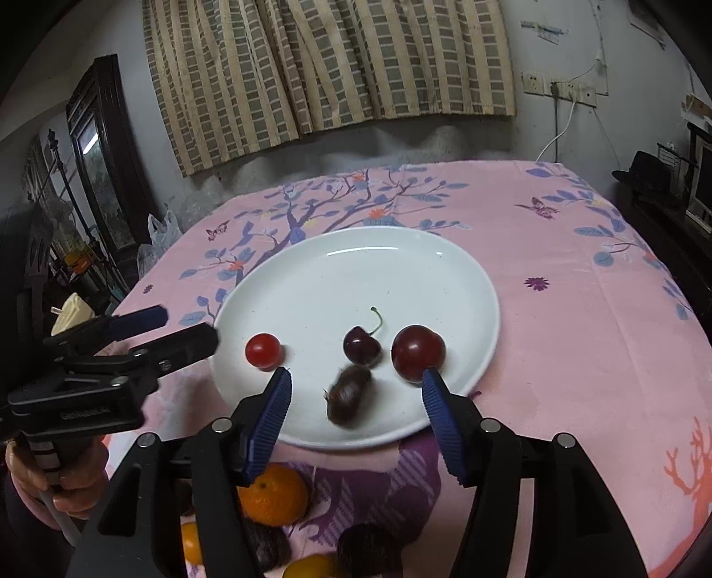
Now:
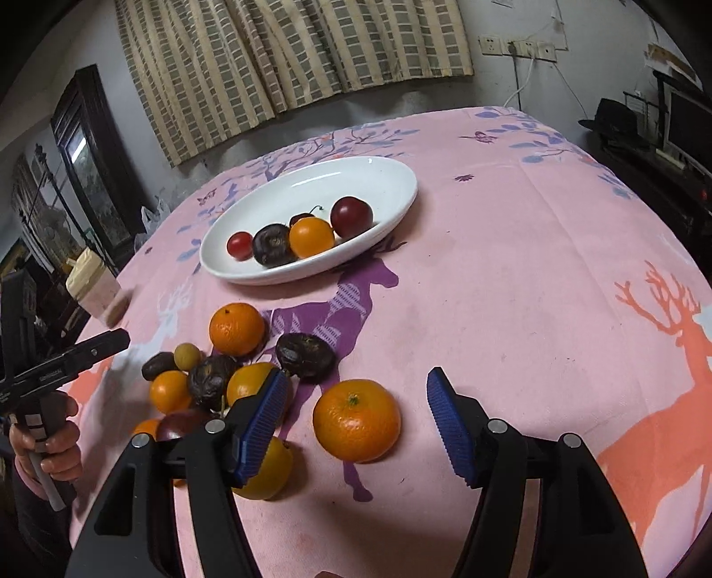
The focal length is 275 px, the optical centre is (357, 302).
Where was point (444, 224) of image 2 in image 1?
[523, 367]
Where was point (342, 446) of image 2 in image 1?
out of view
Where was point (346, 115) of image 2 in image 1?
[374, 143]
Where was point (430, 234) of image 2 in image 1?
[508, 384]
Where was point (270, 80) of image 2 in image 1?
[297, 96]
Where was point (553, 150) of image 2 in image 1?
[620, 243]
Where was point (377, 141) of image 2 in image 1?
[421, 194]
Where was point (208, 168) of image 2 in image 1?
[222, 182]
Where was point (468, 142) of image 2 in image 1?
[527, 216]
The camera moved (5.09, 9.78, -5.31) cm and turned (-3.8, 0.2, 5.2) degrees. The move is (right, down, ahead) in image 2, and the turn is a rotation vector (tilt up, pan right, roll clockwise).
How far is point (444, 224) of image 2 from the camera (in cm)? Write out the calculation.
Same point in image 1: (523, 367)
Lens distortion: too large to triangulate
Estimated depth ≈ 23.5 cm
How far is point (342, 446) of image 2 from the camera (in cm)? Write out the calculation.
Same point in image 1: out of view, so can't triangulate
Estimated depth ≈ 11.3 cm
